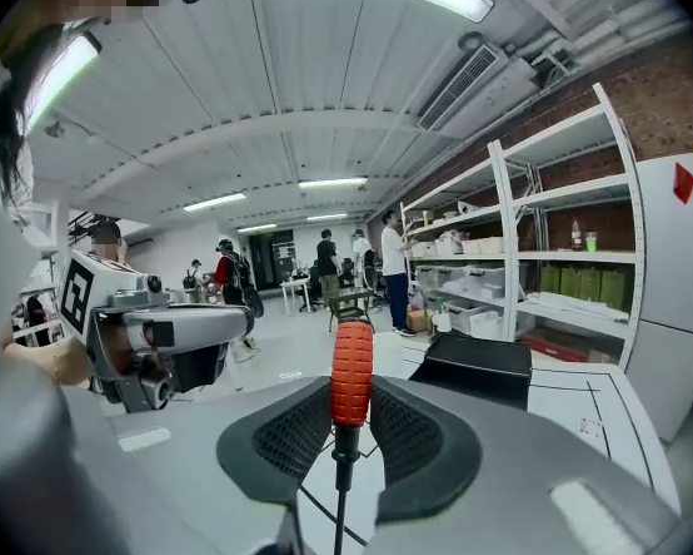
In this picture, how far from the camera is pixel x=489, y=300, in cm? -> 153.8 cm
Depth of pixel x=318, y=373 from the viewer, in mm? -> 1915 mm
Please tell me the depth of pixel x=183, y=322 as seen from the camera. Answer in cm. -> 11.0 cm
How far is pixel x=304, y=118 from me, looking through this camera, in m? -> 1.839 m
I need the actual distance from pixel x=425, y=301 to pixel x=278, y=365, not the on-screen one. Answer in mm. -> 2309 mm
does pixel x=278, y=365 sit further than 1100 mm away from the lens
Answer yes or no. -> yes
